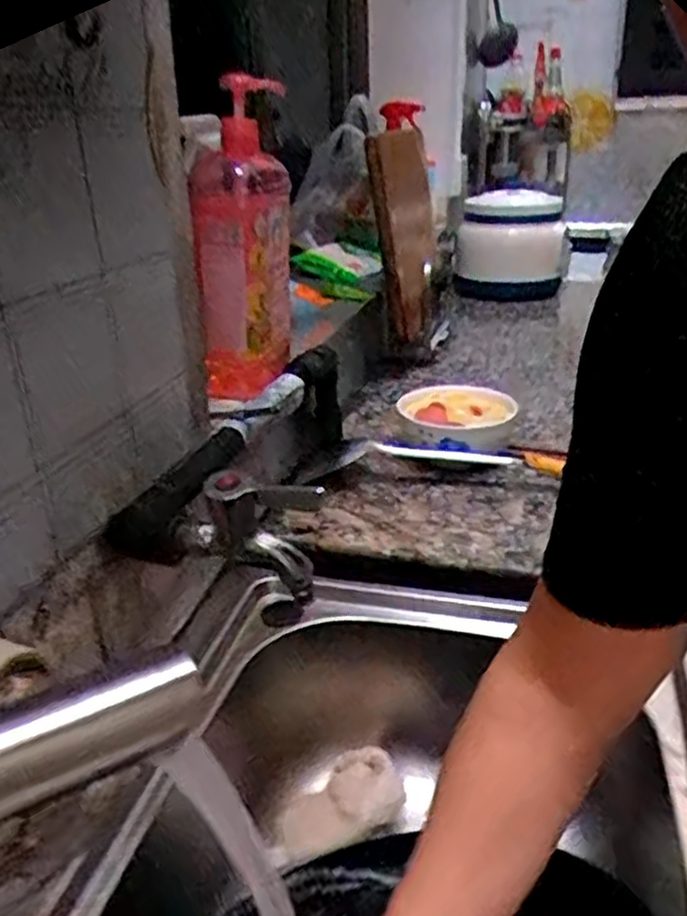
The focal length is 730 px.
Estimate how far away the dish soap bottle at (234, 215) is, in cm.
66.8
